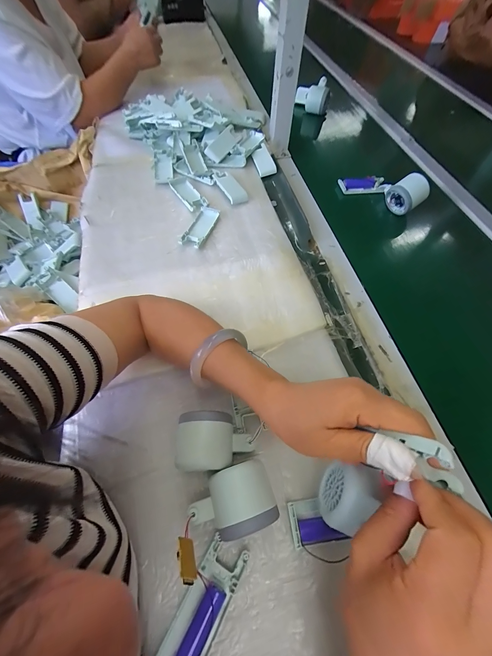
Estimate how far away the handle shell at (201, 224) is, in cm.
48.1
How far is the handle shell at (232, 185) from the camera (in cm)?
53.8
